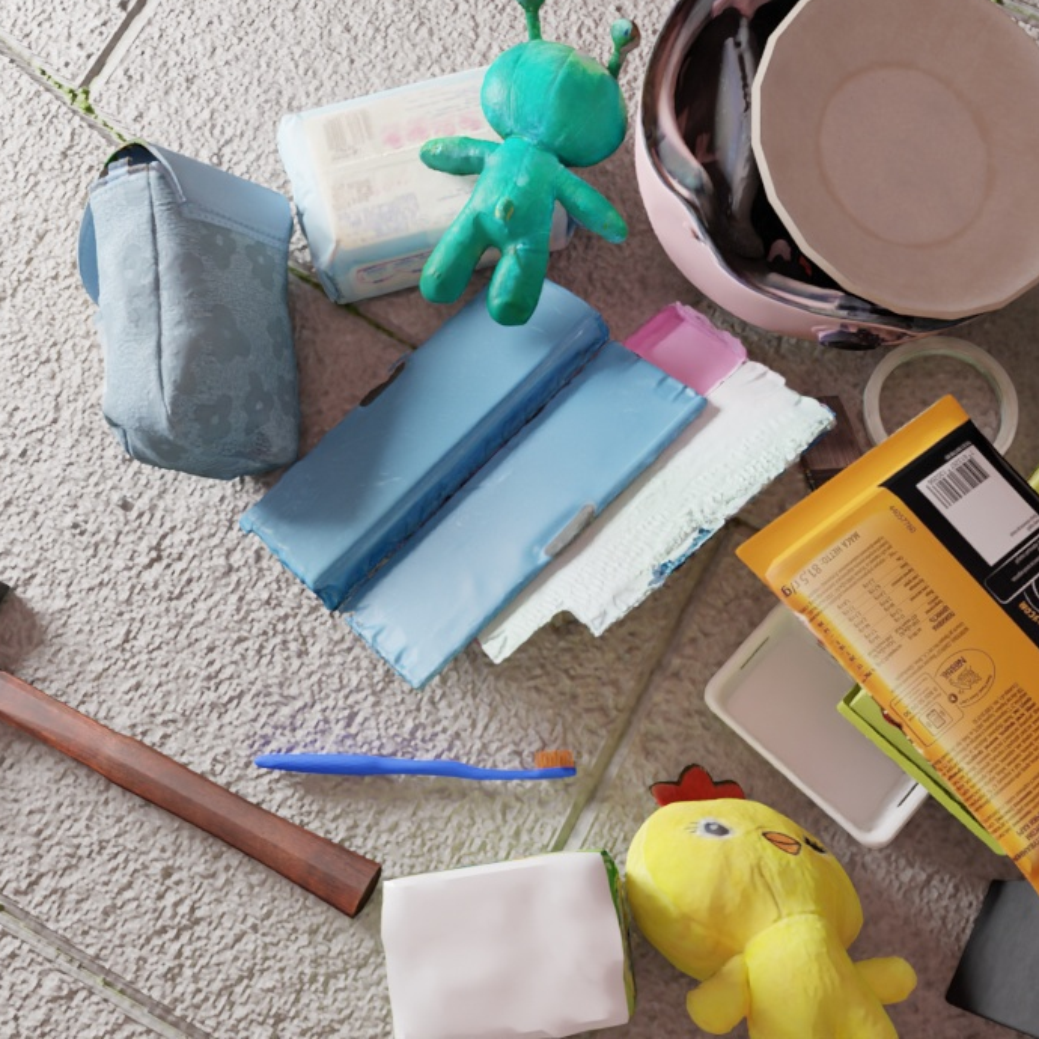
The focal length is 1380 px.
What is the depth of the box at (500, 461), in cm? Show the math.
Endpoints: (606, 325), (325, 606)
Actual span ≈ 22.6 cm
Span in the image = sqrt((606 - 325)^2 + (606 - 325)^2) = 397 px
Depth = focal length * actual span / span in the image = 1380 * 22.6 / 397 = 78.6 cm
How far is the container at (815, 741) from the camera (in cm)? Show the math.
Endpoints: (737, 648), (917, 811)
Actual span ≈ 13.6 cm
Span in the image = sqrt((917 - 737)^2 + (811 - 648)^2) = 243 px
Depth = focal length * actual span / span in the image = 1380 * 13.6 / 243 = 77.2 cm
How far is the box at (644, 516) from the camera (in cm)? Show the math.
Endpoints: (763, 364), (481, 649)
Actual span ≈ 22.6 cm
Span in the image = sqrt((763 - 481)^2 + (649 - 364)^2) = 401 px
Depth = focal length * actual span / span in the image = 1380 * 22.6 / 401 = 77.8 cm
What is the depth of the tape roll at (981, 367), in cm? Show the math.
Endpoints: (862, 394), (1017, 394)
Actual span ≈ 9.5 cm
Span in the image = 1017 - 862 = 155 px
Depth = focal length * actual span / span in the image = 1380 * 9.5 / 155 = 84.6 cm
